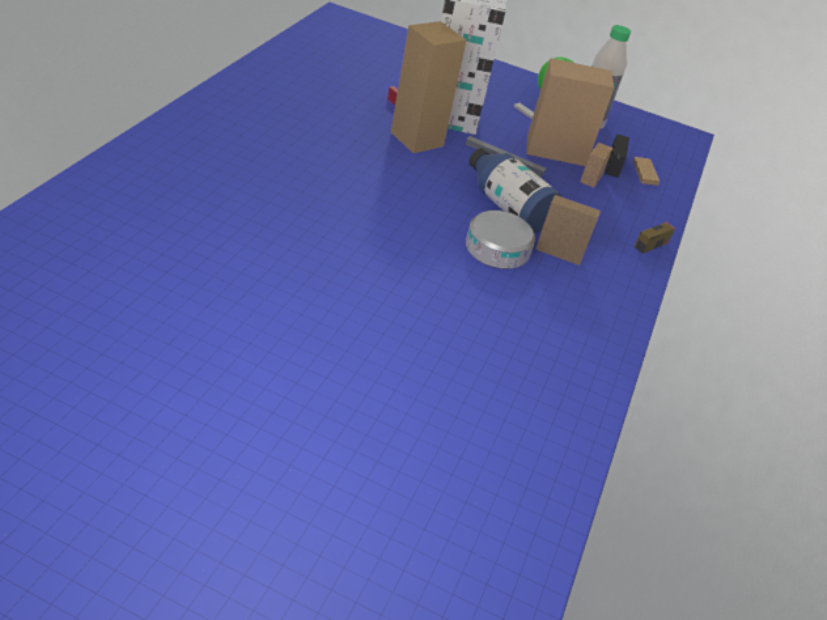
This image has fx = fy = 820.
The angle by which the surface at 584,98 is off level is 90 deg.
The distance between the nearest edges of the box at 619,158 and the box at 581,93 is 3 cm.
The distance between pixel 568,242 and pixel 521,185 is 10 cm.
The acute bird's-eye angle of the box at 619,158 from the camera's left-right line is 74 deg.
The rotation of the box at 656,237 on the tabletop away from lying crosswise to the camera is 36 deg.
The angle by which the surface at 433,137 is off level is 90 deg.
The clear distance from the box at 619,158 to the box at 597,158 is 1 cm.
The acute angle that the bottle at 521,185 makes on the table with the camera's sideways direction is 54 deg.
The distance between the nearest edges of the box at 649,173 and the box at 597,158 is 6 cm.
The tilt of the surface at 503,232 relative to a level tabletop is 0 deg.
